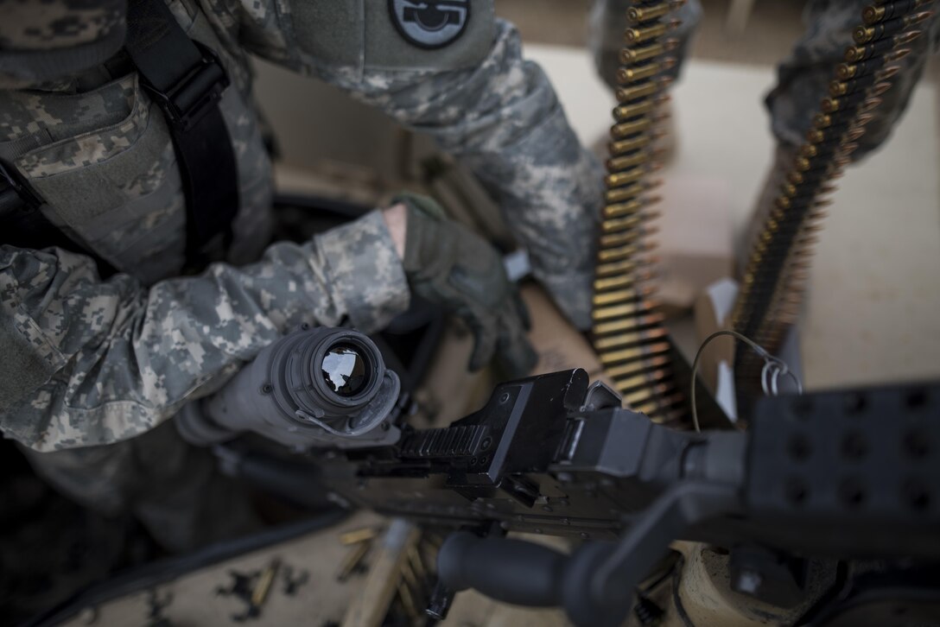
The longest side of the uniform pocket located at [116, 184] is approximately 6 inches.
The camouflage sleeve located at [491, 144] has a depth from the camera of 42 inches.
